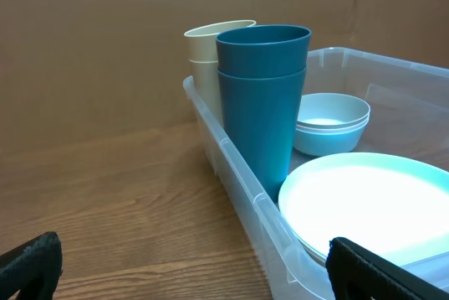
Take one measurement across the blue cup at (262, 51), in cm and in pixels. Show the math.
Real span ~ 7.9 cm
Edge pixels: (218, 53), (307, 49)
Span in pixels = sqrt((307 - 218)**2 + (53 - 49)**2) = 89 px
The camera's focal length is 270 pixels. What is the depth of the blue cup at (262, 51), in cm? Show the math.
Depth = focal length * real span / span in pixels = 270 * 7.9 / 89 = 24.0 cm
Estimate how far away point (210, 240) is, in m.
0.315
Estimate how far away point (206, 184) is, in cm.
40.8
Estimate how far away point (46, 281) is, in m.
0.086
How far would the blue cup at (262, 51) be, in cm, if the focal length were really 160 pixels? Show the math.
Depth = focal length * real span / span in pixels = 160 * 7.9 / 89 = 14.2 cm
